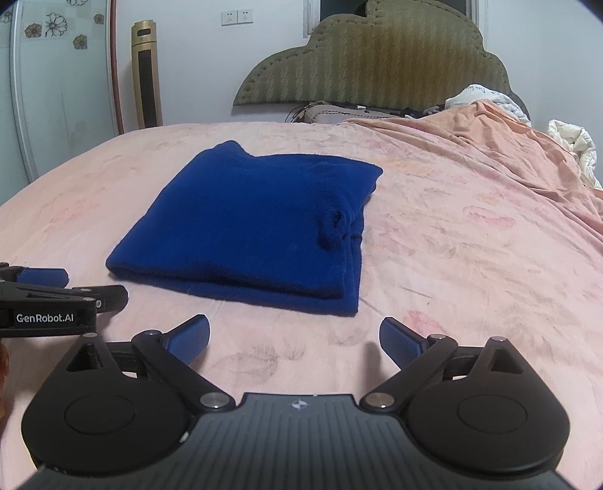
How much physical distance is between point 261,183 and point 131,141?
1.981 ft

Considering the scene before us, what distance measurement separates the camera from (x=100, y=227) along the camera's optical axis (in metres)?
0.291

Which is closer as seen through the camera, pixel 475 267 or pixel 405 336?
pixel 405 336

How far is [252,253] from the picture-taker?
21.4 cm

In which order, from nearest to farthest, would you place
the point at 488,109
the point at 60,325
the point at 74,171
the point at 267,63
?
the point at 60,325
the point at 74,171
the point at 488,109
the point at 267,63

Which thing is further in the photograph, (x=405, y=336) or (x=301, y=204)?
(x=301, y=204)

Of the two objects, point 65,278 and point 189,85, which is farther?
point 189,85

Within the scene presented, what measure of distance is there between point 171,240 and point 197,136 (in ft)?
1.720

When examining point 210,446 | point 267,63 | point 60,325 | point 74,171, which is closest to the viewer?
point 210,446

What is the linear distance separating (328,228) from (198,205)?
0.407ft

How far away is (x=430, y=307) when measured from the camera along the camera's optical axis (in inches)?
7.60

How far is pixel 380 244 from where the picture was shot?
0.263m

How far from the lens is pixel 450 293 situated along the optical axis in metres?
0.203

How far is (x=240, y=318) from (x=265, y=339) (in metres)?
0.025

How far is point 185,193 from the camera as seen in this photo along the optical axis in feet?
0.878

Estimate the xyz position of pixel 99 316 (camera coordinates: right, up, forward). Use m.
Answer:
(-0.158, -0.052, 0.182)

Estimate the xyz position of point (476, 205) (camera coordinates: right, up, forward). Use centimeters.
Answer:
(25.7, 6.6, 33.9)

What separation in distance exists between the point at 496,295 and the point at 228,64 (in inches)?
63.60

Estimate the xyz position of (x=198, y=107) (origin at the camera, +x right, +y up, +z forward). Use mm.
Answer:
(-565, 832, 1400)

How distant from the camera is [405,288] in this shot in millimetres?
210

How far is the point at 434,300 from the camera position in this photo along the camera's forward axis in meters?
0.198

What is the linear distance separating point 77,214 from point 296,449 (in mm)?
436

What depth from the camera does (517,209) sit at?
330 mm
